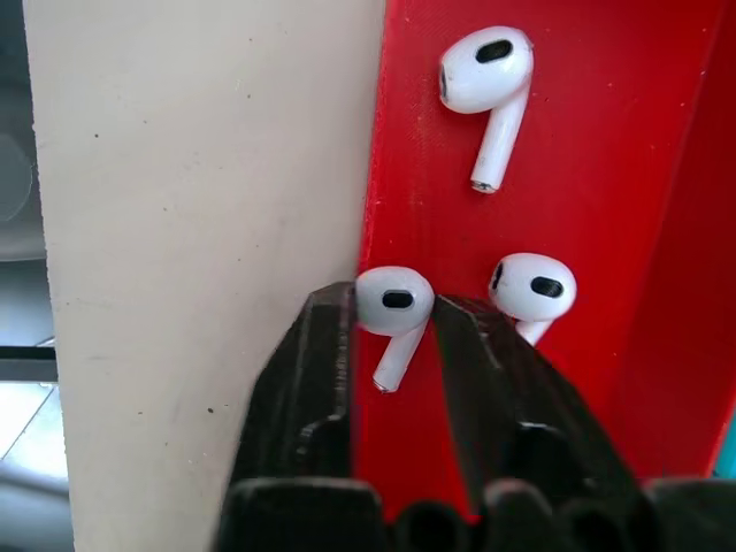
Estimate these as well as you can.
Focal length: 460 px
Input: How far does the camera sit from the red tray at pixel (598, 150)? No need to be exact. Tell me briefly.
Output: The z-distance from the camera to the red tray at pixel (598, 150) is 10cm.
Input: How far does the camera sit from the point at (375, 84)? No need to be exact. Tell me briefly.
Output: The z-distance from the camera to the point at (375, 84) is 9cm.
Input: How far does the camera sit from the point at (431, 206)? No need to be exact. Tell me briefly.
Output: The z-distance from the camera to the point at (431, 206) is 10cm.
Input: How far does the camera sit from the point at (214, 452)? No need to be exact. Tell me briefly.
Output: The z-distance from the camera to the point at (214, 452) is 11cm.
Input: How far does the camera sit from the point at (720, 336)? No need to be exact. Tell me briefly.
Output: The z-distance from the camera to the point at (720, 336) is 9cm.
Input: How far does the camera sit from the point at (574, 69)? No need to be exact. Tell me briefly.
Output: The z-distance from the camera to the point at (574, 69) is 9cm.
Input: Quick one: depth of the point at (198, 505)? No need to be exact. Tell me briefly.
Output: The point at (198, 505) appears at a camera distance of 11cm.
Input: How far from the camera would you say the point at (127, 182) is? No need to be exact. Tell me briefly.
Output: From the lens, the point at (127, 182) is about 9cm away.
